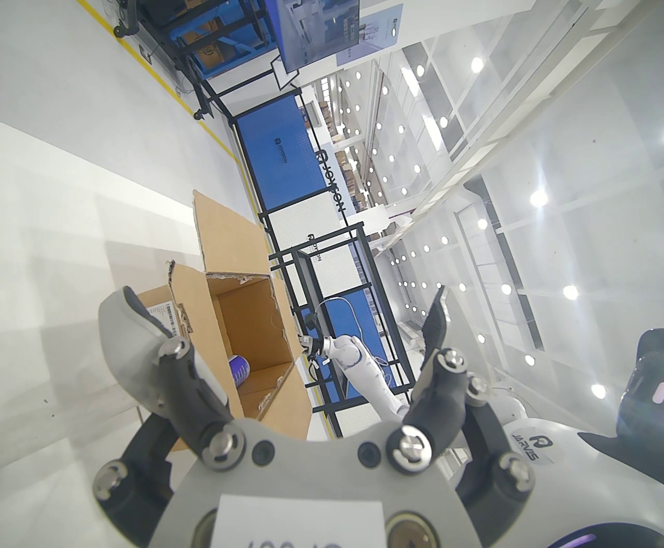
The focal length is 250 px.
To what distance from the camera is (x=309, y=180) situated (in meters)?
3.396

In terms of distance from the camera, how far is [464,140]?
4.223m

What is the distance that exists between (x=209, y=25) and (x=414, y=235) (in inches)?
215.51

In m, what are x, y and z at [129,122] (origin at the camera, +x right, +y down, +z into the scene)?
(-1.193, -0.993, 1.495)

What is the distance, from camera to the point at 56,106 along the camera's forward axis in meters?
1.006

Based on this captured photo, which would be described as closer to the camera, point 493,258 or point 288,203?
point 288,203

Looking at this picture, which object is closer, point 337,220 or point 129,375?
point 129,375

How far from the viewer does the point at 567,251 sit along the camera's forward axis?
11.736 feet

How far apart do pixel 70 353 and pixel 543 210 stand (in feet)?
17.563

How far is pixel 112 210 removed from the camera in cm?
41.1

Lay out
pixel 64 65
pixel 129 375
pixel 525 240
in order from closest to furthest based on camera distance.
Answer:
pixel 129 375, pixel 64 65, pixel 525 240

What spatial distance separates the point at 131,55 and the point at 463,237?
18.627 feet

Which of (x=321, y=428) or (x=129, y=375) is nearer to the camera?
(x=129, y=375)

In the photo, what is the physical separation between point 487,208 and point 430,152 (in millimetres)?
1524

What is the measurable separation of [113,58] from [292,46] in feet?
5.181

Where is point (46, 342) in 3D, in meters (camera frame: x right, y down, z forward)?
(-0.308, 0.073, 0.260)

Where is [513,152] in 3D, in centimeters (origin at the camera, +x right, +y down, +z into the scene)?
(328.6, -211.1, 395.0)

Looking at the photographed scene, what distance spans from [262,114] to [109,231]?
382.5 cm

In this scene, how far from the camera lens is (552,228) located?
12.091ft

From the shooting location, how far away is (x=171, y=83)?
2187 millimetres

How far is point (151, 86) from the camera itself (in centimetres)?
184.2

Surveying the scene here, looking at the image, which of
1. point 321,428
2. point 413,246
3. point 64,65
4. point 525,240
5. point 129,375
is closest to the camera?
point 129,375

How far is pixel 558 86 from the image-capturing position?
3.081 metres
